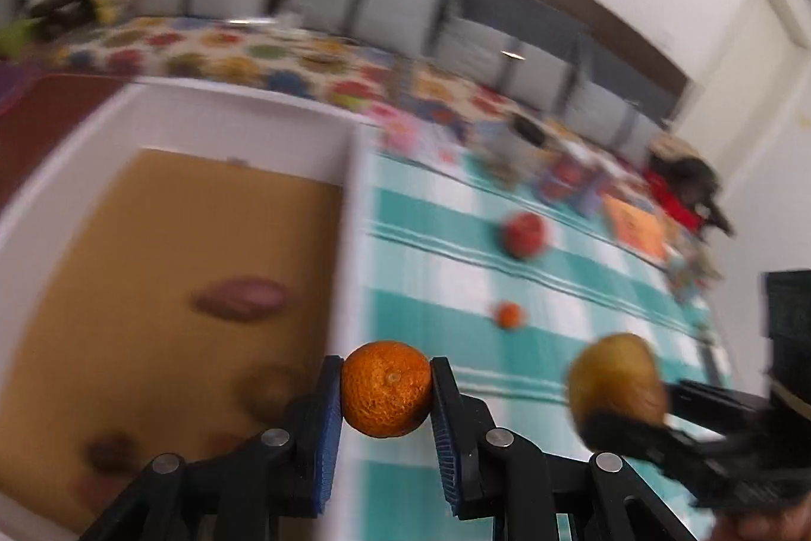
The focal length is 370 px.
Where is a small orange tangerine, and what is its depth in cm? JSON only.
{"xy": [386, 389], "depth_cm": 10.7}
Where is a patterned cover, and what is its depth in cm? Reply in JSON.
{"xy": [327, 58], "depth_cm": 94.6}
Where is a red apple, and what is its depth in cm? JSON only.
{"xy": [524, 234], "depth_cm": 46.6}
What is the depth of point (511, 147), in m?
0.559
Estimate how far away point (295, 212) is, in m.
0.415
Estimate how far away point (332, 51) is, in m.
0.995
